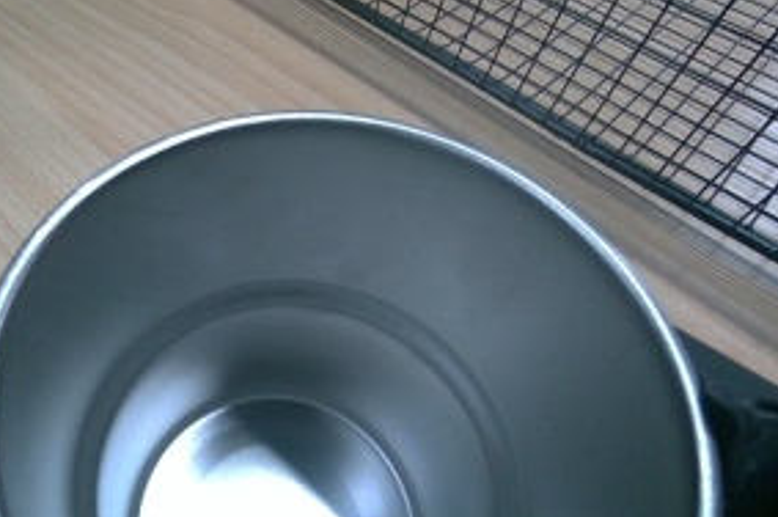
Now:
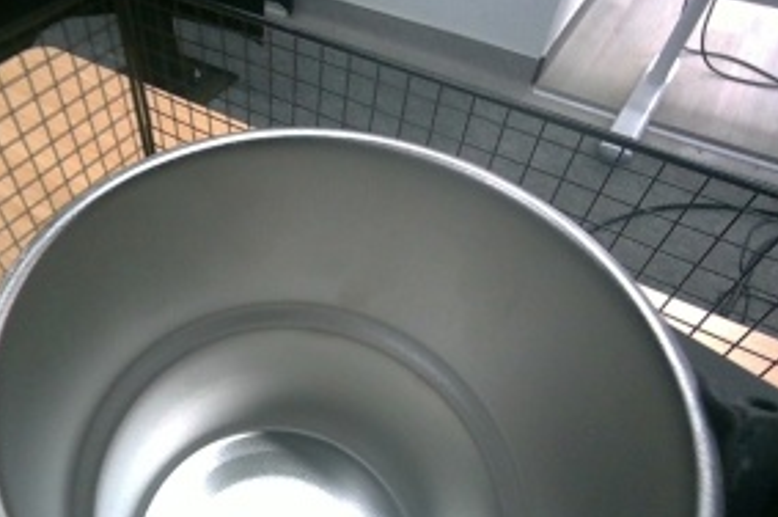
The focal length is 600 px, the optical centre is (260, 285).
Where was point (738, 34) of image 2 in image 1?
out of view
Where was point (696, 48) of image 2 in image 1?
out of view
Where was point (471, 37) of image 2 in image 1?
out of view
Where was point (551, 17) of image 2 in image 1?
out of view
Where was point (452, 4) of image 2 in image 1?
out of view
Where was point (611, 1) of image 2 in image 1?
out of view
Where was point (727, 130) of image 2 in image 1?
out of view
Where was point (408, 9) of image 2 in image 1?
out of view
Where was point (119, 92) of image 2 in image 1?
out of view
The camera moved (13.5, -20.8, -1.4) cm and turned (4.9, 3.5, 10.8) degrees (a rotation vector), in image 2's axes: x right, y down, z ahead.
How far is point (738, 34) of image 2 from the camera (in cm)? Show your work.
In image 1: out of view, so can't triangulate
Depth by eye ≈ 179.6 cm
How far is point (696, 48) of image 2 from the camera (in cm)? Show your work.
In image 1: out of view, so can't triangulate
Depth by eye ≈ 177.1 cm
